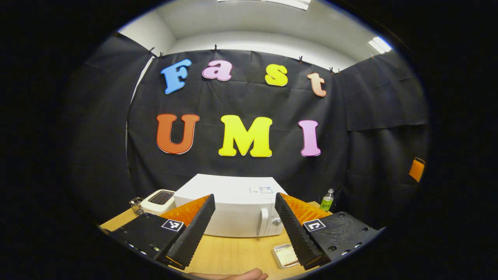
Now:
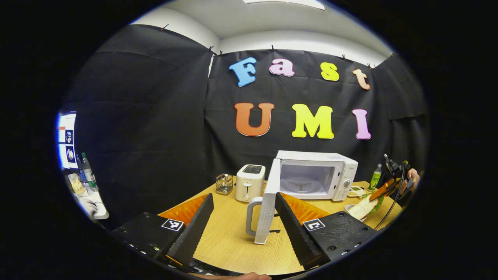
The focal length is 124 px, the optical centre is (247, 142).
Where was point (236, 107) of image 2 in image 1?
[158, 119]
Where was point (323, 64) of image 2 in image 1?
[271, 66]
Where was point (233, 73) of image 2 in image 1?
[163, 78]
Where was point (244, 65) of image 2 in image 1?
[177, 68]
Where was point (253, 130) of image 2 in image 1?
[174, 146]
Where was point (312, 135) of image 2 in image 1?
[243, 153]
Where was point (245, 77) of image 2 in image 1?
[174, 82]
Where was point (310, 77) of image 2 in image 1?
[250, 81]
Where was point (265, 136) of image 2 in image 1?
[188, 154]
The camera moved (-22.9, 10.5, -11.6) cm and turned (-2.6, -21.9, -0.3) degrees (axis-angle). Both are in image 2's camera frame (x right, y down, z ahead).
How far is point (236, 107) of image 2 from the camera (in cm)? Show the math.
Match in image 1: (158, 119)
Lens distortion: too large to triangulate
Estimated depth ≈ 99.0 cm
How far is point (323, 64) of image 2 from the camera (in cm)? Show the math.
Match in image 1: (271, 66)
Lens distortion: too large to triangulate
Estimated depth ≈ 79.4 cm
